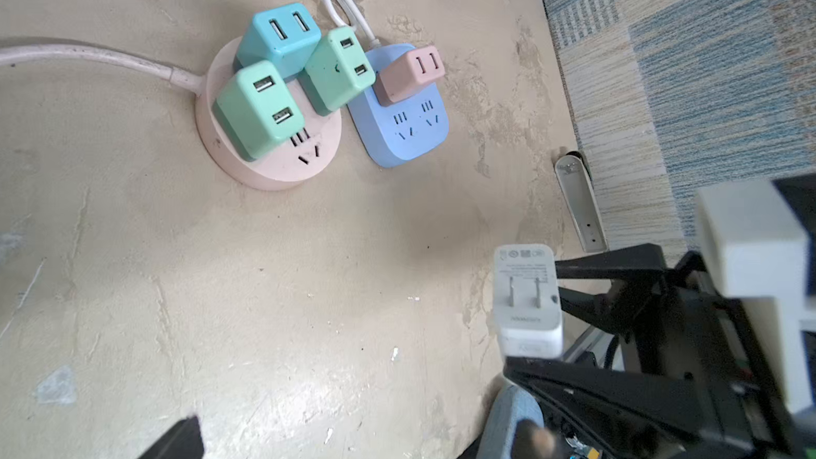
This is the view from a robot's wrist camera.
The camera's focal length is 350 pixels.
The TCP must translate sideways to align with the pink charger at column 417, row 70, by 4.9 cm right.
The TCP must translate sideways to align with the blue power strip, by 4.4 cm right.
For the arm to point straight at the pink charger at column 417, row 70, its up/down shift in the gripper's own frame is 5.1 cm up.
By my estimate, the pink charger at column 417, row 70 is 26.5 cm from the camera.
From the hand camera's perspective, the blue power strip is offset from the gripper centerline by 0.1 cm up.
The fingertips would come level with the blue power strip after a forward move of 24.5 cm.
